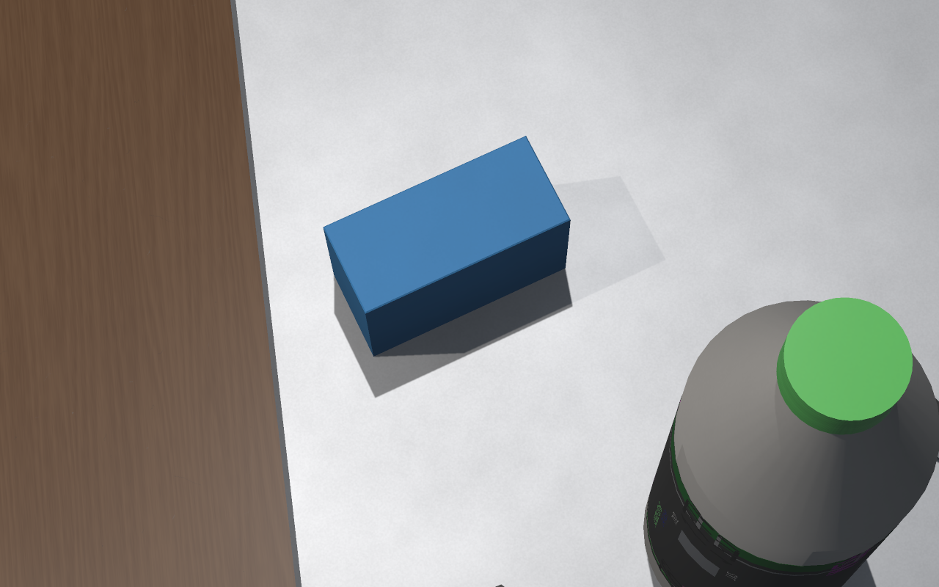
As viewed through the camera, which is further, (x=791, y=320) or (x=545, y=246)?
(x=545, y=246)

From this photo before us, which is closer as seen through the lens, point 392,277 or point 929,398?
point 929,398

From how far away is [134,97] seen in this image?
4.538 feet

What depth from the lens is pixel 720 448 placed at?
51.8 centimetres

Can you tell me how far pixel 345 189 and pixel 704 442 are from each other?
219 millimetres

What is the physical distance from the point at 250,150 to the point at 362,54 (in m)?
0.05

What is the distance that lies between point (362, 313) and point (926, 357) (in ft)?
0.62

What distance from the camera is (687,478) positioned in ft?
1.77

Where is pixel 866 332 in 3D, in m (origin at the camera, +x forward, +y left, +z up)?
(0.478, -0.093, -0.009)

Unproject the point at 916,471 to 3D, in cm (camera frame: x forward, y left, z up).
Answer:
(52.0, -11.4, -4.5)

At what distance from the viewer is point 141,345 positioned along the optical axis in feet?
4.36

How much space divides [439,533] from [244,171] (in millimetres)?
733

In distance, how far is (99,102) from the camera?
4.535 feet

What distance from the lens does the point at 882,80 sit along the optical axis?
0.71m

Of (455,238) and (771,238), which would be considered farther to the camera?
(771,238)

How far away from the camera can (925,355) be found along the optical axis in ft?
2.23

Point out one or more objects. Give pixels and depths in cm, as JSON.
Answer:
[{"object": "block", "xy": [449, 245], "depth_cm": 64.4}]

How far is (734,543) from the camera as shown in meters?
0.54
